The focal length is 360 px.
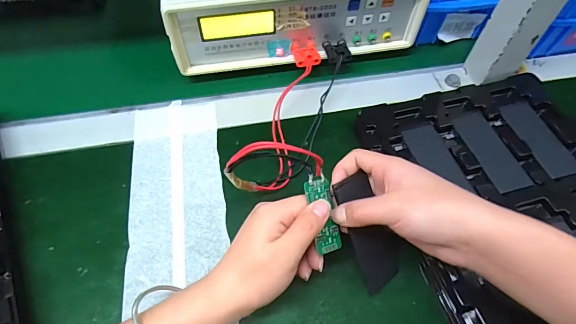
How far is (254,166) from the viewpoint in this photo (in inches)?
14.33

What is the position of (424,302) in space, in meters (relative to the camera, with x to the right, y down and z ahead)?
(0.114, 0.118, 0.297)

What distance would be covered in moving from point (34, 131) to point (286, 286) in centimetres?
32.5

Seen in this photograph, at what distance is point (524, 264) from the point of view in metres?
0.22

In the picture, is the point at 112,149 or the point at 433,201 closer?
the point at 433,201

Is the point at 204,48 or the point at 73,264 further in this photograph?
the point at 204,48

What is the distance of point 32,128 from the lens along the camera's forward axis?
385mm

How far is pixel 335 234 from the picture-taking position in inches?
10.90

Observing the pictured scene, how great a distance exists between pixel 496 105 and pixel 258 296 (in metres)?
0.32

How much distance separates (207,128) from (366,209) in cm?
21.3

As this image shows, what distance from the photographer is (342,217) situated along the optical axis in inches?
10.61

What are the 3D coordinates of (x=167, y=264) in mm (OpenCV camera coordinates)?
(-106, 90, 312)

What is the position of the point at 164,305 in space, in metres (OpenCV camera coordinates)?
(-0.087, 0.101, 0.250)

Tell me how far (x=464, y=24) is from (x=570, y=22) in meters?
0.11

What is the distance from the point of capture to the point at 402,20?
16.40 inches

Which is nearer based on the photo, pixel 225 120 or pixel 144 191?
pixel 144 191

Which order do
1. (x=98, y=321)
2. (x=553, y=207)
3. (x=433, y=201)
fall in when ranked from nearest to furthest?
(x=433, y=201), (x=98, y=321), (x=553, y=207)

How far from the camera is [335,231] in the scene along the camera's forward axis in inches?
10.92

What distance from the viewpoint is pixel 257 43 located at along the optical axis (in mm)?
408

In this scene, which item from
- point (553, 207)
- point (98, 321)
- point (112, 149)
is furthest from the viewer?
point (112, 149)

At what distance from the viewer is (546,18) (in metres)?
0.35

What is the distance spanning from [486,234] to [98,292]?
0.30 metres

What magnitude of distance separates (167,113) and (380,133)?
0.24m
